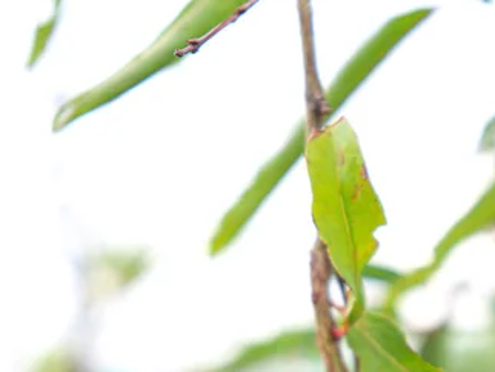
The estimate for the length of the green leaf at pixel (298,132) is 8 centimetres.
The distance of the thin twig at pixel (237,13) from the green leaf at pixel (298,132) is about 8 centimetres.
Comparing the thin twig at pixel (237,13) with the green leaf at pixel (298,132), the nearer to the camera is the thin twig.
